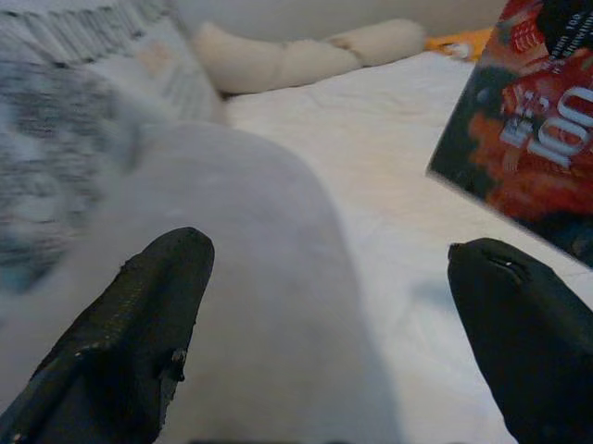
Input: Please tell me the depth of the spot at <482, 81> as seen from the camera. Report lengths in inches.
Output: 8.0 in
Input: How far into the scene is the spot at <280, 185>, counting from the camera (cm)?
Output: 30.3 cm
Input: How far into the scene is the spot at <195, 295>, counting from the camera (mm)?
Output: 93 mm
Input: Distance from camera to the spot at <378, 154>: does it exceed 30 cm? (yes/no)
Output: yes
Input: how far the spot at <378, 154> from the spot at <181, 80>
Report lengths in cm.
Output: 38.1 cm
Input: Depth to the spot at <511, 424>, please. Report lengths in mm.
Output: 74 mm
